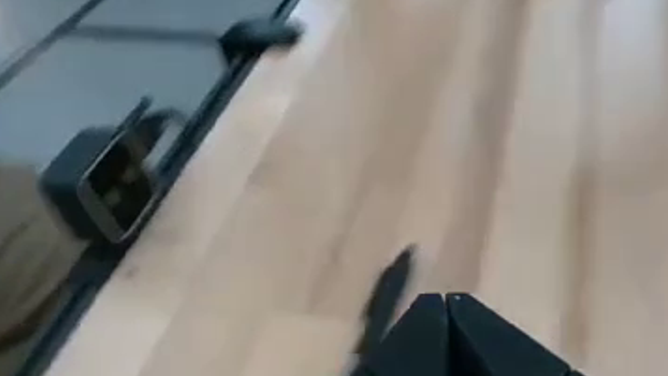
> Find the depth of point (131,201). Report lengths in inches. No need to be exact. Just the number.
13
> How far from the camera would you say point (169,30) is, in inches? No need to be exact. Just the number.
85
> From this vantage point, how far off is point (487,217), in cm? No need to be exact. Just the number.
30
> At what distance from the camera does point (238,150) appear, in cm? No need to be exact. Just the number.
37
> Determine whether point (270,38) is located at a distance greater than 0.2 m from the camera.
yes
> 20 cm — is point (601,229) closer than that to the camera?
no
